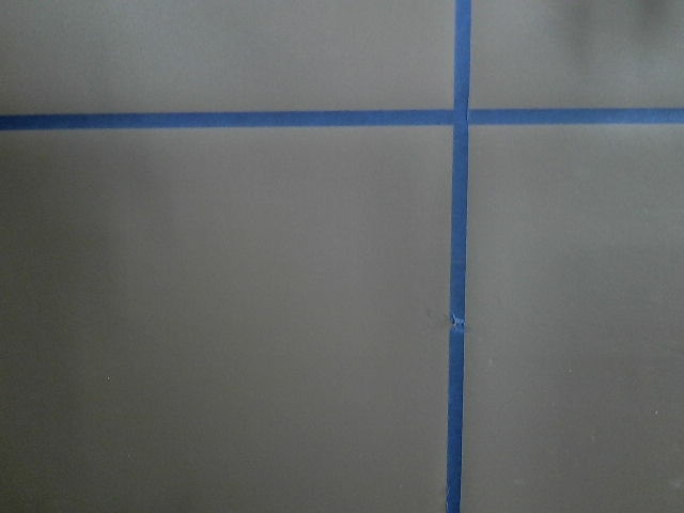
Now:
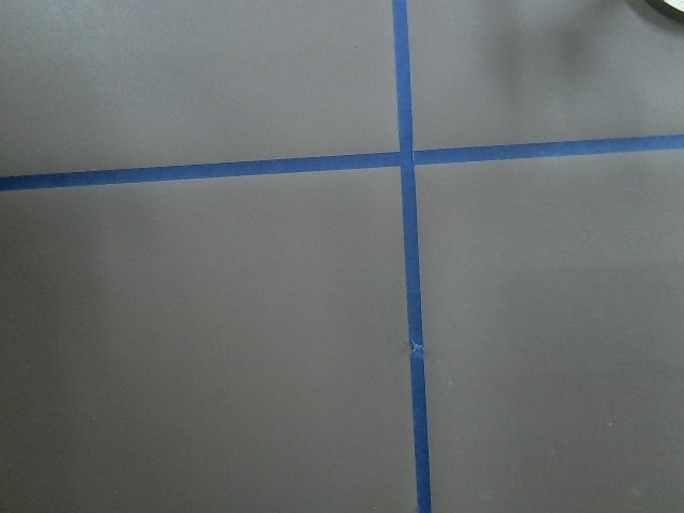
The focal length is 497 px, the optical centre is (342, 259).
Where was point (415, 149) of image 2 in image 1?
[470, 107]
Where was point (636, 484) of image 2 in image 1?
[677, 476]
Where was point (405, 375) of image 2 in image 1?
[443, 350]
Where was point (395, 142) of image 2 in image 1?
[450, 99]
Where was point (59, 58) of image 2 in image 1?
out of view
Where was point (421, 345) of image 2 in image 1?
[463, 320]
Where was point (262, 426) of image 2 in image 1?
[288, 396]
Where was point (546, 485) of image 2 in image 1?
[583, 473]
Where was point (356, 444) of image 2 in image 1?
[386, 419]
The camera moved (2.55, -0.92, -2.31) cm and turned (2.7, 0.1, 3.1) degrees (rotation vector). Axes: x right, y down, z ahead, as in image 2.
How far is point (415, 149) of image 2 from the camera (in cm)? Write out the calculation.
Same point in image 1: (470, 107)
Lens distortion: small
Corrected for the turn = (470, 107) rotated by (-2.7, -0.1, -3.1) degrees = (460, 126)
Shift in x = 460 - 415 = 45 px
Pixels from centre = 460 - 342 = 118 px
Depth = (focal length * move right - pixels from centre * move ahead) / shift = (497 * 2.55 - 118 * (-2.31)) / 45 = (1267.35 - (-272.58)) / 45 = 1539.93 / 45 = 34.2 cm
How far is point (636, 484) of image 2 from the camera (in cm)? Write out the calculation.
Same point in image 1: (677, 476)
Lens distortion: small
Corrected for the turn = (677, 476) rotated by (-2.7, -0.1, -3.1) degrees = (695, 485)
Shift in x = 695 - 636 = 59 px
Pixels from centre = 695 - 342 = 353 px
Depth = (focal length * move right - pixels from centre * move ahead) / shift = (497 * 2.55 - 353 * (-2.31)) / 59 = (1267.35 - (-815.43)) / 59 = 2082.78 / 59 = 35.3 cm
